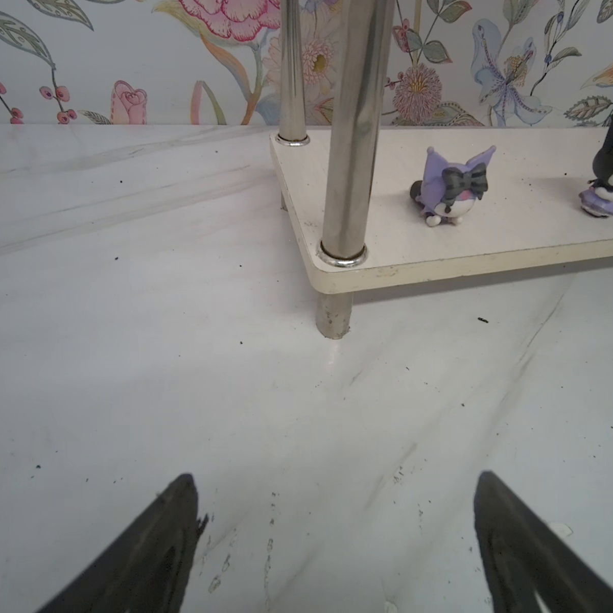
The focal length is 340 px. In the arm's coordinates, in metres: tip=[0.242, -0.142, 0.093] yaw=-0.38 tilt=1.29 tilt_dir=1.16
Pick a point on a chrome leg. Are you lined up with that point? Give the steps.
Chrome leg: pixel (333, 311)
Spot straight below the gripper: (315, 573)
Gap right in the picture ≈ 0.005 m
Gap up in the picture ≈ 0.126 m
Picture right, in the arm's axes = (cos(yaw), sin(yaw)) = (cos(-0.38), sin(-0.38)) = (0.929, -0.371)
Picture up, in the arm's axes = (-sin(yaw), cos(yaw)) = (0.371, 0.929)
Move = gap right × picture right + gap up × picture up = 0.005 × (0.929, -0.371) + 0.126 × (0.371, 0.929) = (0.051, 0.115) m
New position = tip + move = (0.242, -0.142) + (0.051, 0.115) = (0.293, -0.027) m
Distance to move = √(0.051² + 0.115²) = 0.126 m
Lined up (within 0.02 m)? 0.126 ≥ 0.02, so no
